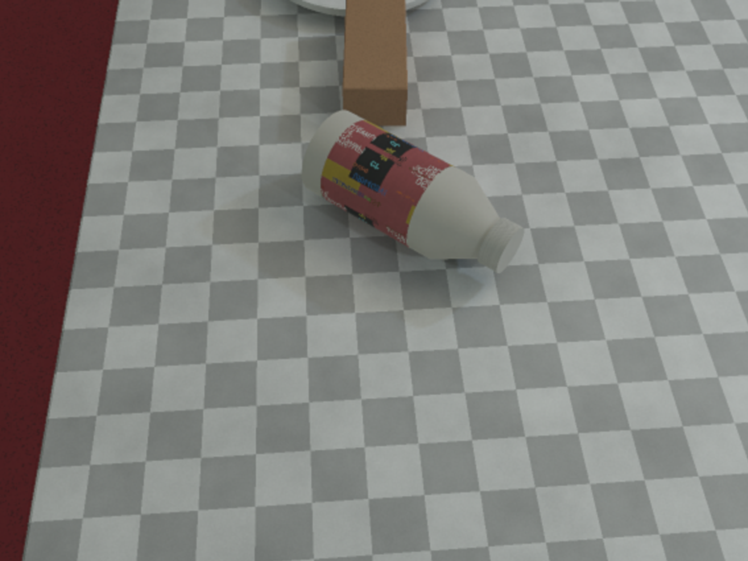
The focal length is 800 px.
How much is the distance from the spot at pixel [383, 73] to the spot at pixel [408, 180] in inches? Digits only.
4.7

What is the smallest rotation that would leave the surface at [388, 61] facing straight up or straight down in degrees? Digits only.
0

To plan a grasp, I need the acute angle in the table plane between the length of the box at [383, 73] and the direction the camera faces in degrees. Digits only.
0

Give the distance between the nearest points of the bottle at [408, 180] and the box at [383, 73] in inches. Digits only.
1.2

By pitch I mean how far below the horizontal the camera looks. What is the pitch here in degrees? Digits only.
54

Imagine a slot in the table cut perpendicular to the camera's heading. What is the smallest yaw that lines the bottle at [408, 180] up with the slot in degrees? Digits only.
37

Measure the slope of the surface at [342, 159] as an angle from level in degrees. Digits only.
38

